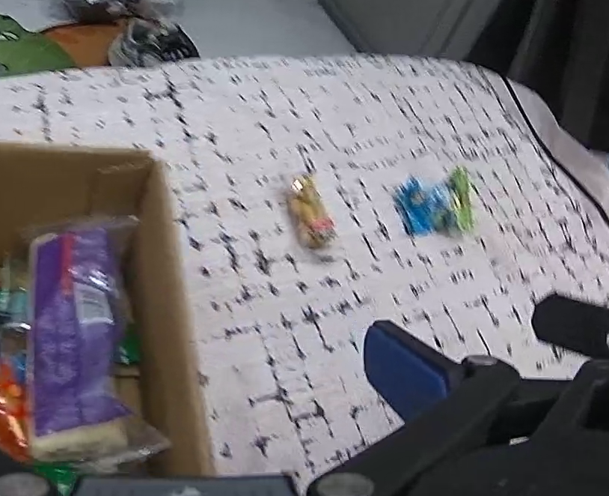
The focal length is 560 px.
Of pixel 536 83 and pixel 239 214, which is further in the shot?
pixel 536 83

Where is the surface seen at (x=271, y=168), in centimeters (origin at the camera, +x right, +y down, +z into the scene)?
(-2.3, -5.8, 40.6)

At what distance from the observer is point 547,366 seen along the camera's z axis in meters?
0.39

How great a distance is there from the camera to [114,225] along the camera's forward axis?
268 millimetres

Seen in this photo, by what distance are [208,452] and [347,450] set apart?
139 millimetres

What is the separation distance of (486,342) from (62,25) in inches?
44.24

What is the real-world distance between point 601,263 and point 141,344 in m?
0.41

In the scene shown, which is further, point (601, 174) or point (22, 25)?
point (22, 25)

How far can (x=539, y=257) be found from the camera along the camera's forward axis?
1.492 ft

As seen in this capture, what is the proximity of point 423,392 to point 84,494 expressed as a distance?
7.6 cm

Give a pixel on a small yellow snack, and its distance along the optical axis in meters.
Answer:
(310, 212), 0.377 meters

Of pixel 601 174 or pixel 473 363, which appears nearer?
pixel 473 363

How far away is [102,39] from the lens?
1.11 meters

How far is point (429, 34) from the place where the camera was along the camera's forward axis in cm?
126.2

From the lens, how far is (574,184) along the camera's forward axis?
1.757 feet

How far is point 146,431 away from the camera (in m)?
0.22

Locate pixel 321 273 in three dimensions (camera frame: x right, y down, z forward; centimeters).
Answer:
(1.1, 1.7, 37.1)

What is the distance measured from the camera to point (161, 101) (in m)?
0.40

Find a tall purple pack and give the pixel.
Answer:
(73, 315)
